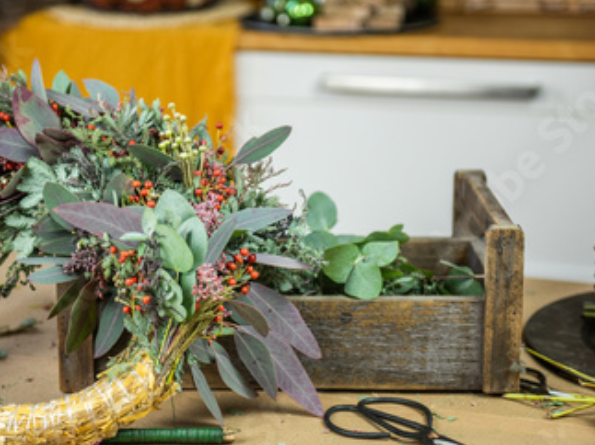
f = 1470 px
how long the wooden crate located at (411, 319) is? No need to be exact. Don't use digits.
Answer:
thirty-seven centimetres
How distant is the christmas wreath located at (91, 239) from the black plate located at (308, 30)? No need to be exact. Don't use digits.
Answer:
one hundred twenty-two centimetres
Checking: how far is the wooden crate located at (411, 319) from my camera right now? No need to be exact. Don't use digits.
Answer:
one hundred sixteen centimetres
